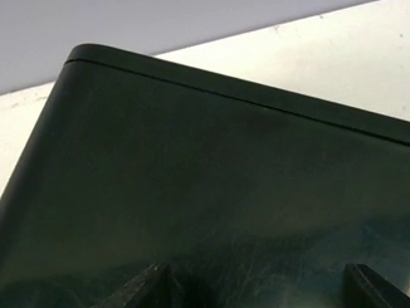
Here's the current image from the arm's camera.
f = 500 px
How far must I translate sideways so my jaws align with the box located at (x=231, y=147)? Answer in mm. 8 millimetres to the left to line up with the box located at (x=231, y=147).
How far ahead, along the approach direction, is the box located at (x=231, y=147) from the gripper fingers? Answer in mm. About 49 millimetres.
